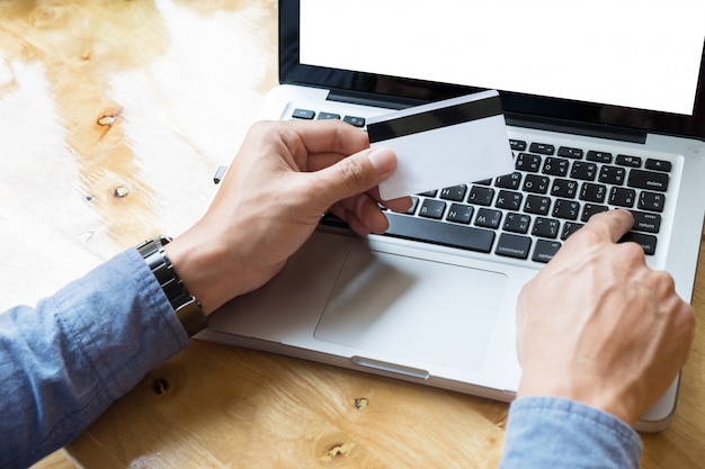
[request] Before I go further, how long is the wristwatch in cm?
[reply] 6.6
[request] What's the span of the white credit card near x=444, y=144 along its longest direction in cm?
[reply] 8.6
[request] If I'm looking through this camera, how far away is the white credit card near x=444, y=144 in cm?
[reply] 85.4
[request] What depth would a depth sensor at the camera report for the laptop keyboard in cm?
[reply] 89.3
